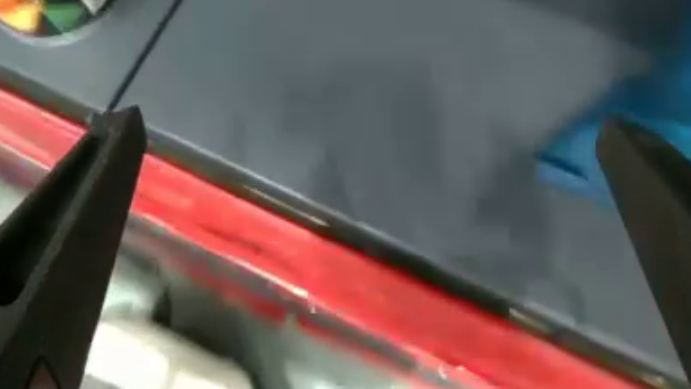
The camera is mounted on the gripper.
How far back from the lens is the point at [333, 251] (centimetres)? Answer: about 24.3 cm
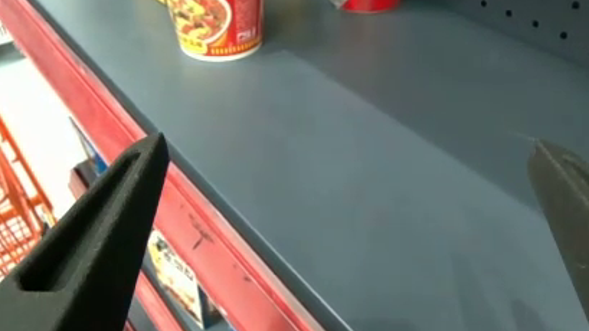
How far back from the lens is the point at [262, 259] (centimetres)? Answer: about 23.7 cm
